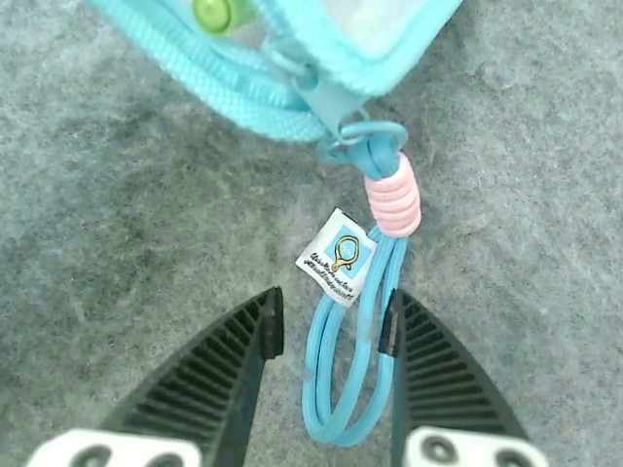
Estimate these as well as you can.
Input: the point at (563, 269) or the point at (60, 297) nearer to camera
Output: The point at (60, 297).
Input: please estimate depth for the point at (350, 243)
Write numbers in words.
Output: Nineteen centimetres.
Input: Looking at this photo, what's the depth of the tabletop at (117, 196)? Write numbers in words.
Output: Eighteen centimetres.
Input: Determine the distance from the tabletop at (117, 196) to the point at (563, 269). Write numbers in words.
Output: Twenty centimetres.
